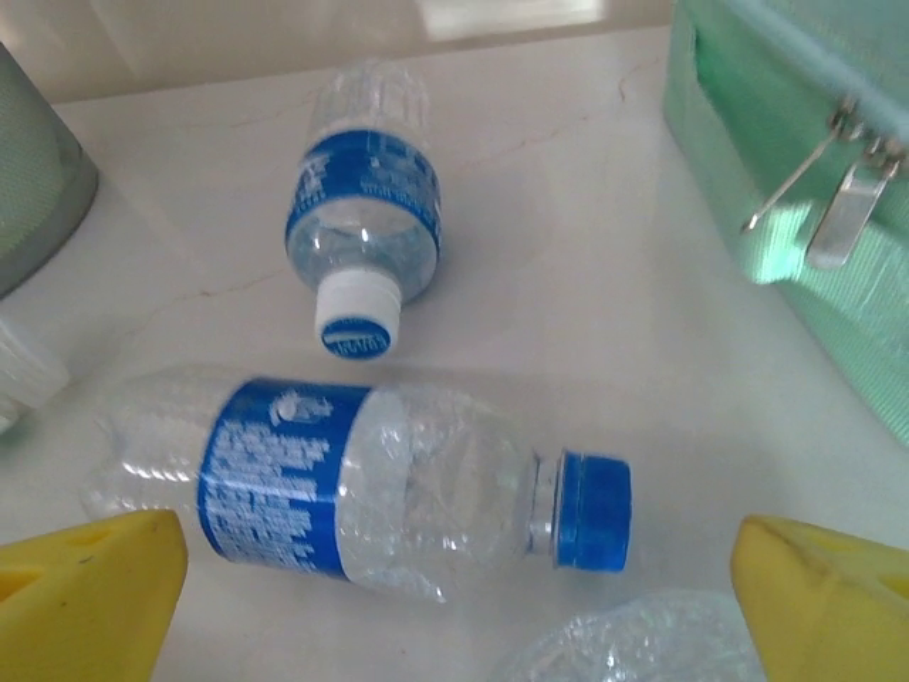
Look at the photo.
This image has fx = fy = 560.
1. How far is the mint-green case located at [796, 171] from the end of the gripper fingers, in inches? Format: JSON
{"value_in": 5.4}
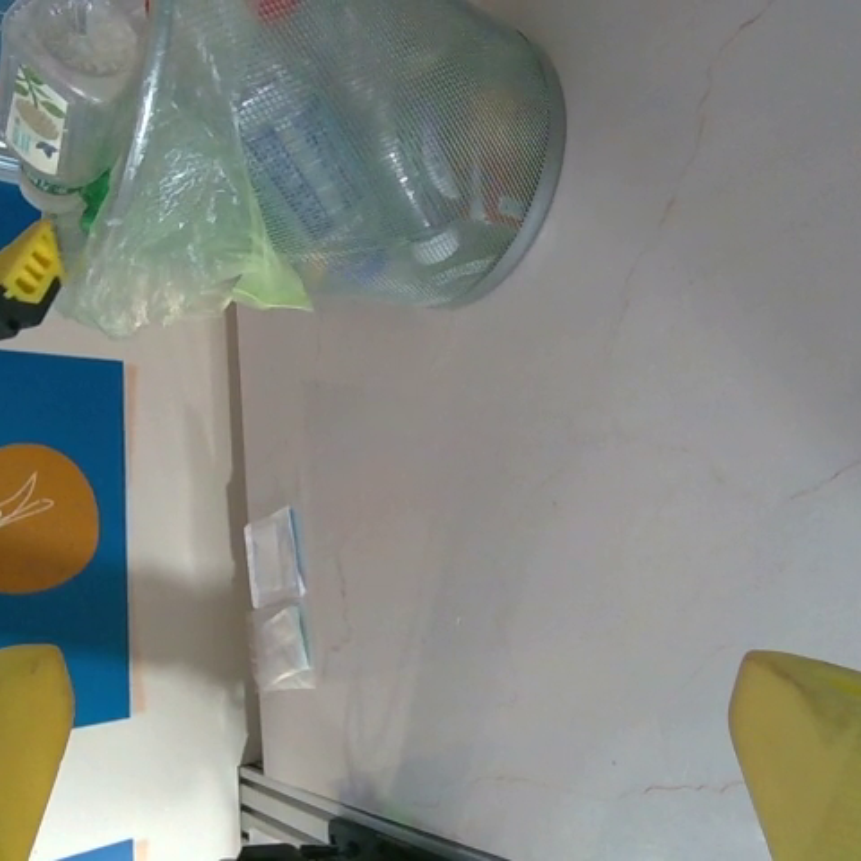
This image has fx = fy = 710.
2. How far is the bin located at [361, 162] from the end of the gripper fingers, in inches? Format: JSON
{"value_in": 13.9}
